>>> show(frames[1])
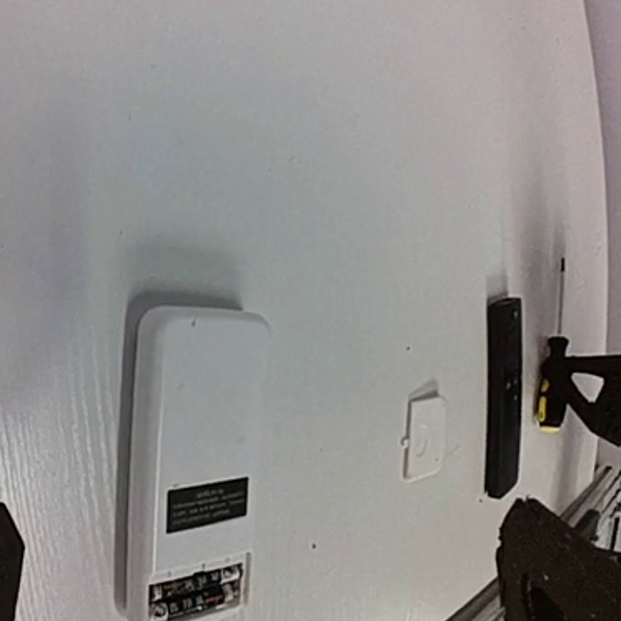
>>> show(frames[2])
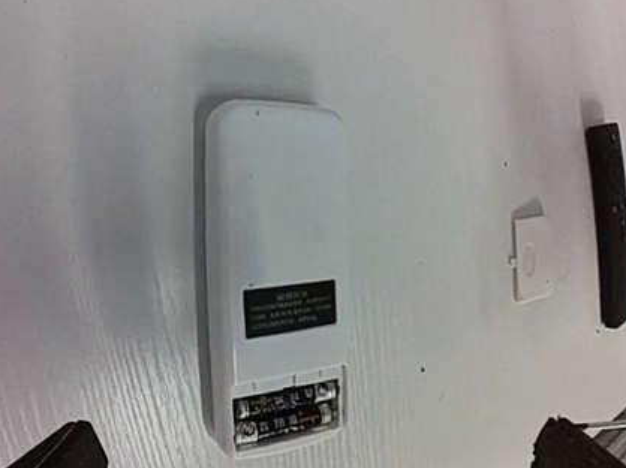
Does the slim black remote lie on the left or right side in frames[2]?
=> Right
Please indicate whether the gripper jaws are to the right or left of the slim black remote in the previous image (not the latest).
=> Left
